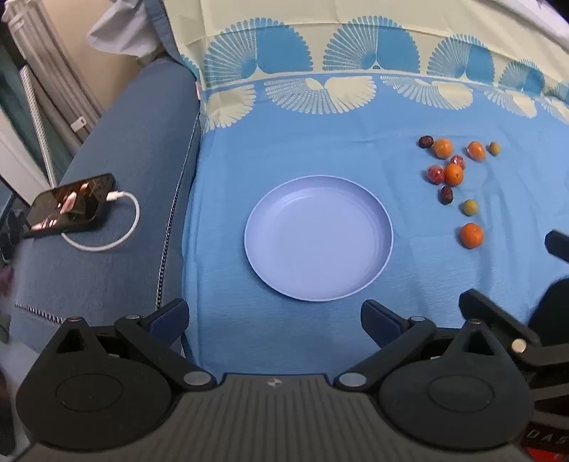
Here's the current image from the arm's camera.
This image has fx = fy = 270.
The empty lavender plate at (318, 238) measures 19.9 cm across.
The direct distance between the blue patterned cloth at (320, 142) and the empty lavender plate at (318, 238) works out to 21.5 cm.
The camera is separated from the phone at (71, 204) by 24.5 cm.
